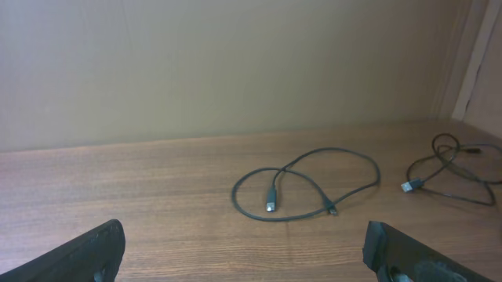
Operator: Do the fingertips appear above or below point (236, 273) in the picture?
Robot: Above
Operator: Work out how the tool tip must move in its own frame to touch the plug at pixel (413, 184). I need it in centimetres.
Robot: Right: 25.5 centimetres, down: 15.5 centimetres, forward: 25.9 centimetres
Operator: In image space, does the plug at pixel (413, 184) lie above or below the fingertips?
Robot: Above
